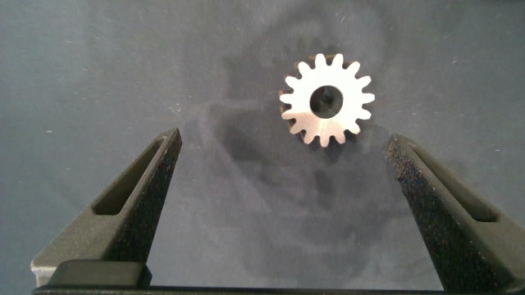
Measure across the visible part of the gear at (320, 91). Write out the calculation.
Physical size ≈ 3.7 cm
Opposite edges: (302, 62), (346, 130)
Size in pixels = √((346 − 302)² + (130 − 62)²) = 81 px
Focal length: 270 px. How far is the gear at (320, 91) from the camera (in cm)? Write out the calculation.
Distance = focal length × physical size / size in pixels = 270 × 3.7 / 81 = 12.3 cm
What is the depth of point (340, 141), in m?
0.125
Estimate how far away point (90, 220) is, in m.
0.073
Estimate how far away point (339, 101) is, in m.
0.125
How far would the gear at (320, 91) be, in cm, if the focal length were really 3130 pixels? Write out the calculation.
Distance = focal length × physical size / size in pixels = 3130 × 3.7 / 81 = 143.0 cm
